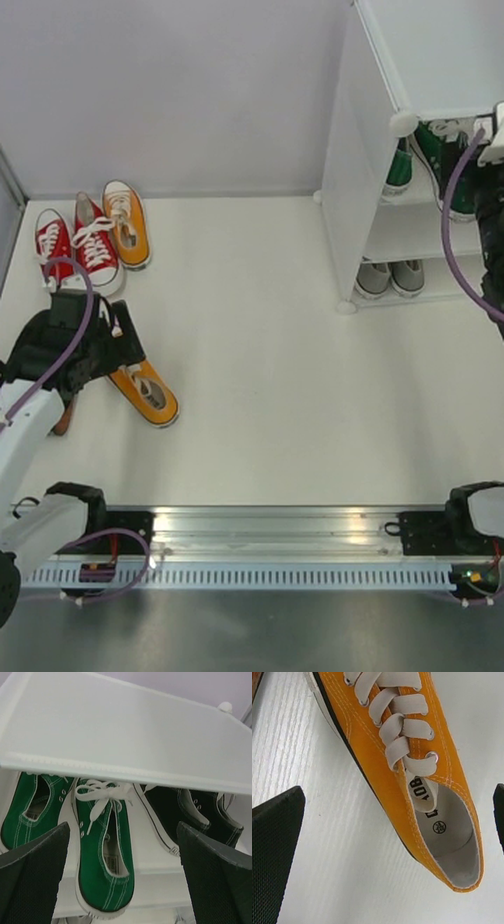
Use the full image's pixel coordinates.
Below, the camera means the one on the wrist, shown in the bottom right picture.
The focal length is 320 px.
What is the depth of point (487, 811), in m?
0.295
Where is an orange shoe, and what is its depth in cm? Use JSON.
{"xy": [395, 743], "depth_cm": 20.1}
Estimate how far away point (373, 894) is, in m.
0.293
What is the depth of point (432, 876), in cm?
29.8
